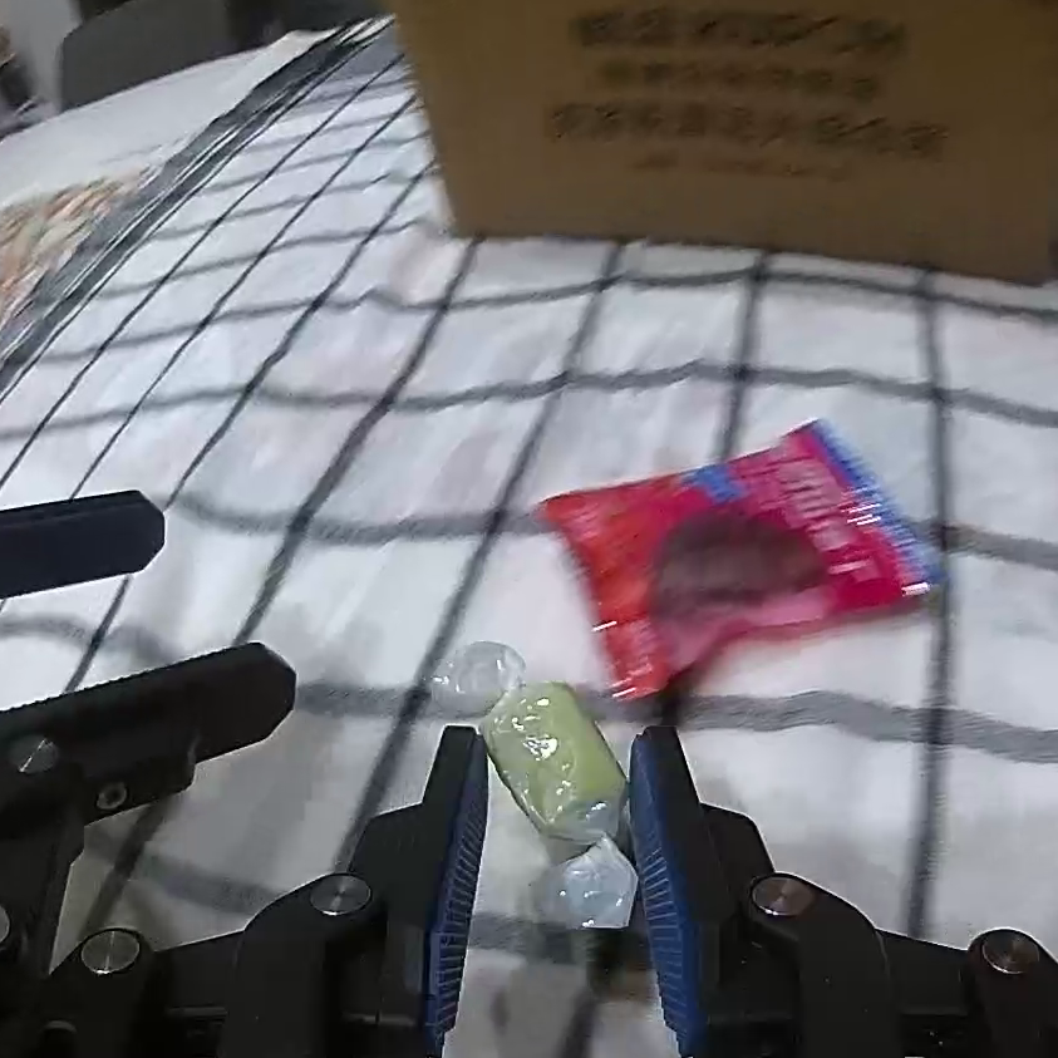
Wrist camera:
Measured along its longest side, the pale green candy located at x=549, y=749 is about 1.1 in.
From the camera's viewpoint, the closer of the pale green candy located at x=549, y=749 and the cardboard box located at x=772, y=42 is the pale green candy.
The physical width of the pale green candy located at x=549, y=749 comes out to 0.7 in.
